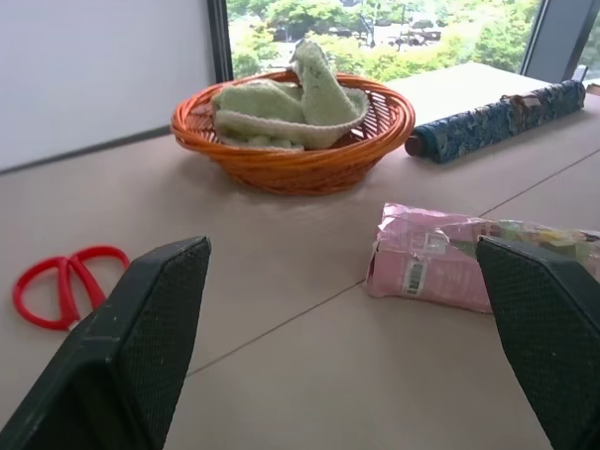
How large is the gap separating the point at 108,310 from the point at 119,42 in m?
0.608

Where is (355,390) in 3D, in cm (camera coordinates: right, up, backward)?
(3.4, -10.1, -23.7)

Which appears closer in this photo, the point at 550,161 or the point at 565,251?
the point at 565,251

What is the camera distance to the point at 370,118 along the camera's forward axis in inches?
19.15

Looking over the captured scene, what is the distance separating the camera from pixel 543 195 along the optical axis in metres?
0.395

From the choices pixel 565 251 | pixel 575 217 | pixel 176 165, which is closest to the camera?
pixel 565 251

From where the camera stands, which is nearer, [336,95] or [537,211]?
[537,211]

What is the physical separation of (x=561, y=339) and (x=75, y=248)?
1.264 feet

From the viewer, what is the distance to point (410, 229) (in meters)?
0.289

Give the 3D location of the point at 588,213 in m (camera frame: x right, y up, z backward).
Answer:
(0.276, 0.011, -0.367)

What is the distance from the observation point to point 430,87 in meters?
0.684

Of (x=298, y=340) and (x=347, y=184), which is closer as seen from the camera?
(x=298, y=340)

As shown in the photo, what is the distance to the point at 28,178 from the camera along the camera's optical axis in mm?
484

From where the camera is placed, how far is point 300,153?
0.362 metres

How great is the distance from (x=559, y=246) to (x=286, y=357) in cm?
20.3

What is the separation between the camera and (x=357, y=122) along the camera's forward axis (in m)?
0.456

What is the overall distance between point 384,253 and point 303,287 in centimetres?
6.8

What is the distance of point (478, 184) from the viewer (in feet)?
1.365

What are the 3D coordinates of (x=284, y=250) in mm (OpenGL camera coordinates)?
(-14, -22, -344)

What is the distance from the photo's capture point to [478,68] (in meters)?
0.779

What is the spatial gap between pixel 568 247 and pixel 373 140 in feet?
0.621

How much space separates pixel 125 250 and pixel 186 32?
0.413 metres

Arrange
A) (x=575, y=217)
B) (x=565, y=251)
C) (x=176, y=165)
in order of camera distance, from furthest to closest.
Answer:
(x=176, y=165) → (x=575, y=217) → (x=565, y=251)
